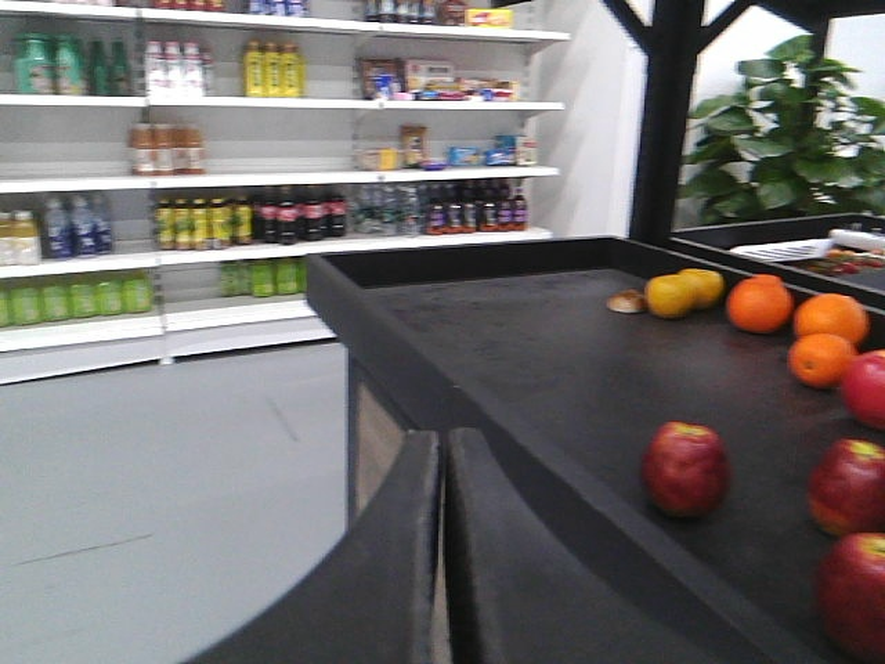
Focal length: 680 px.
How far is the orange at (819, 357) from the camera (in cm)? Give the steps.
Actual size ≈ 7.1 cm
Edges: (805, 382), (833, 334)
Size in pixels = √((833 - 805)² + (382 - 334)²) = 56 px
Distance from the camera = focal length × actual size / size in pixels = 680 × 7.1 / 56 = 86.2 cm
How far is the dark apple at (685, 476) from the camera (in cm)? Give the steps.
Actual size ≈ 7.8 cm
Edges: (685, 423), (685, 516)
Size in pixels = 516 - 423 = 93 px
Distance from the camera = focal length × actual size / size in pixels = 680 × 7.8 / 93 = 57.0 cm
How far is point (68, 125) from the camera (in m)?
2.66
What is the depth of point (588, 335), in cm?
107.9
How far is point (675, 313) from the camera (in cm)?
116.3
